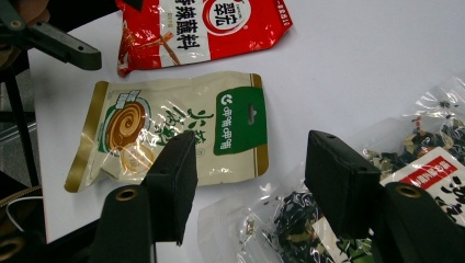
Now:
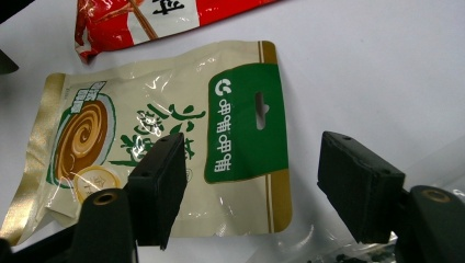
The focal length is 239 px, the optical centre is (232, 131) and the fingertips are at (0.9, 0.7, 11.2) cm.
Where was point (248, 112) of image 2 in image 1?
[243, 115]
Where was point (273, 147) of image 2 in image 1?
[258, 133]
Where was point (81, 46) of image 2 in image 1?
[122, 64]
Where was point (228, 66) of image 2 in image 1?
[230, 86]
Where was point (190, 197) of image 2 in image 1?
[204, 164]
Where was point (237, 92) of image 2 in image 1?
[236, 103]
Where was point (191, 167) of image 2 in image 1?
[203, 147]
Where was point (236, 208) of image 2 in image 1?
[234, 168]
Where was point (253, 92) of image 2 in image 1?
[247, 103]
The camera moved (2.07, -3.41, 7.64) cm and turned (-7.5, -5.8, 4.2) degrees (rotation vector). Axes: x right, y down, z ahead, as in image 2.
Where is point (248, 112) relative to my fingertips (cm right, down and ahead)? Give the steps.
Match in image 1: (243, 115)
Lens distortion: small
Without the rotation = (243, 115) rotated by (7.5, 5.8, -4.2) degrees = (265, 81)
Shift in y = 81 - 112 = -31 px
Pixels from centre = 81 - 131 = -50 px
Depth = (focal length * move down - pixels from centre * move ahead) / shift = (239 * (-3.41) - (-50) * 7.64) / (-31) = (-814.99 - (-382)) / (-31) = -432.99 / (-31) = 14.0 cm
Right of the camera = (x - centre x) * depth / focal length = (248 - 232) * 14.0 / 239 = 0.9 cm
Down from the camera = (y - centre y) * depth / focal length = (112 - 131) * 14.0 / 239 = -1.1 cm
Offset = (right, down, depth) - fingertips = (0.9, -1.1, 14.0) - (0.9, 0.7, 11.2) = (0.0, -1.8, 2.8) cm
Between the fingers? no
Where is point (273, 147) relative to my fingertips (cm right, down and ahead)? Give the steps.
Match in image 1: (258, 133)
Lens distortion: small
Without the rotation = (258, 133) rotated by (7.5, 5.8, -4.2) degrees = (282, 98)
Shift in y = 98 - 147 = -49 px
Pixels from centre = 98 - 131 = -33 px
Depth = (focal length * move down - pixels from centre * move ahead) / shift = (239 * (-3.41) - (-33) * 7.64) / (-49) = (-814.99 - (-252.12)) / (-49) = -562.87 / (-49) = 11.5 cm
Right of the camera = (x - centre x) * depth / focal length = (273 - 232) * 11.5 / 239 = 2.0 cm
Down from the camera = (y - centre y) * depth / focal length = (147 - 131) * 11.5 / 239 = 0.8 cm
Offset = (right, down, depth) - fingertips = (2.0, 0.8, 11.5) - (0.9, 0.7, 11.2) = (1.1, 0.1, 0.3) cm
Between the fingers? yes
